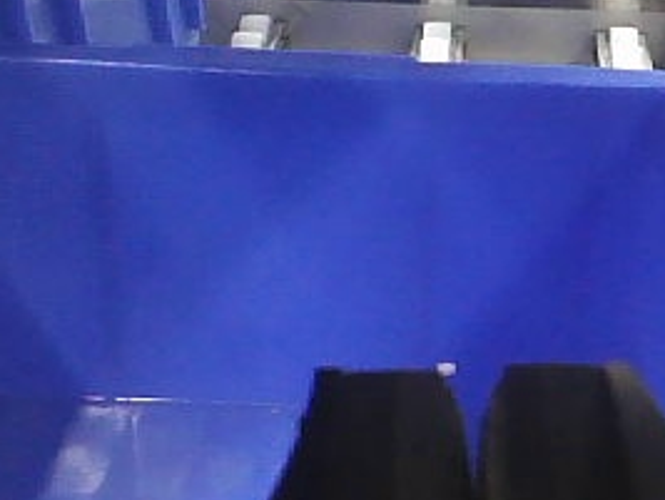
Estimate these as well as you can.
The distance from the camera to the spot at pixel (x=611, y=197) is 19.8 inches.
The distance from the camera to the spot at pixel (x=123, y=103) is 20.2 inches.
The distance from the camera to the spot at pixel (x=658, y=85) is 18.9 inches.
